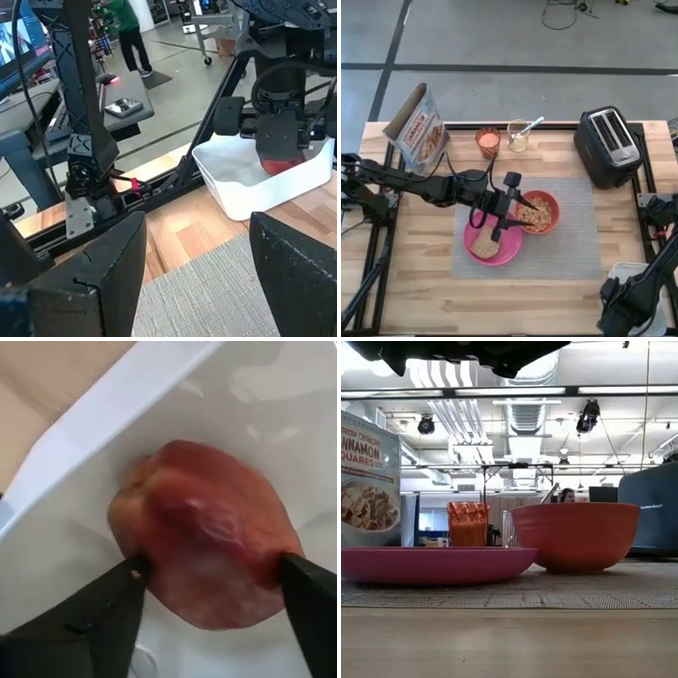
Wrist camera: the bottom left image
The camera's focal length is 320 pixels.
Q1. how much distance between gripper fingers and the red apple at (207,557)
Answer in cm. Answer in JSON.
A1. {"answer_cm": 1.3}

